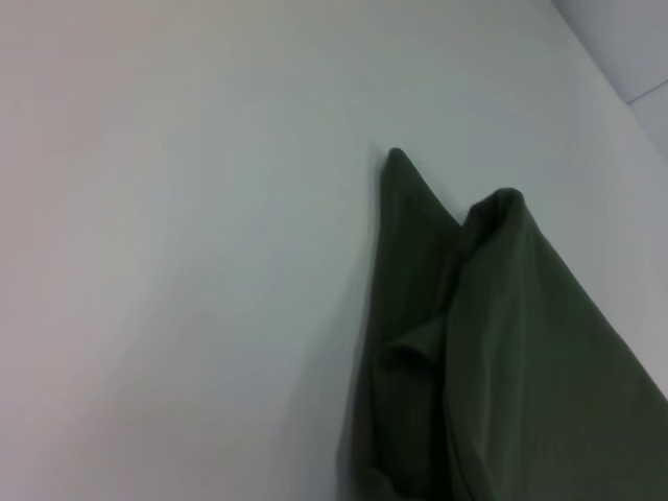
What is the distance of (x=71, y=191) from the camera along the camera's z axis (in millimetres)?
174

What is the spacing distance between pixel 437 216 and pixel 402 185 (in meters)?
0.027

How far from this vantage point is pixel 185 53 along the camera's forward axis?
237 mm

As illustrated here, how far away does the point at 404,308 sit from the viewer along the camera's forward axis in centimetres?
26.8

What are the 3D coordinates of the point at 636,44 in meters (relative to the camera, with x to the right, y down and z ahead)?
(0.417, -0.285, 0.867)

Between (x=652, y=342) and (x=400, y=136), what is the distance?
32.5 centimetres

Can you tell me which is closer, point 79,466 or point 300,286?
point 79,466

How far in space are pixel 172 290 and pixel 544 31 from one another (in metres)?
0.664

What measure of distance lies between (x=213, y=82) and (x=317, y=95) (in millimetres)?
67

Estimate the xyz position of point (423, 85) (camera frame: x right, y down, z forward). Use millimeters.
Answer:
(60, -106, 398)

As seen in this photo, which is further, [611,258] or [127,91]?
[611,258]

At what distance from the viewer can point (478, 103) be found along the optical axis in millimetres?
461

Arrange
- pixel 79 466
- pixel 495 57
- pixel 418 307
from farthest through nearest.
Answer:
pixel 495 57, pixel 418 307, pixel 79 466

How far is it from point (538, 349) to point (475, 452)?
0.435 feet

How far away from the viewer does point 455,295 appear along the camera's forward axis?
0.293m

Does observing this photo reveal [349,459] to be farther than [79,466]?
Yes

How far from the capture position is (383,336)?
0.822 ft

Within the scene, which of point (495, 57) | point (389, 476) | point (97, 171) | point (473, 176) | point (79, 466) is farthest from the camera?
point (495, 57)

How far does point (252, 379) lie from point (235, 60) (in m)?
0.136

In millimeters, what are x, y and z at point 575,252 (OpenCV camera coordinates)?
(186, -2, 479)

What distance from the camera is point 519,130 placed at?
50.3cm

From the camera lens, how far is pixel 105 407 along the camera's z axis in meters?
0.154

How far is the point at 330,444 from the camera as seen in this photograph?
205mm
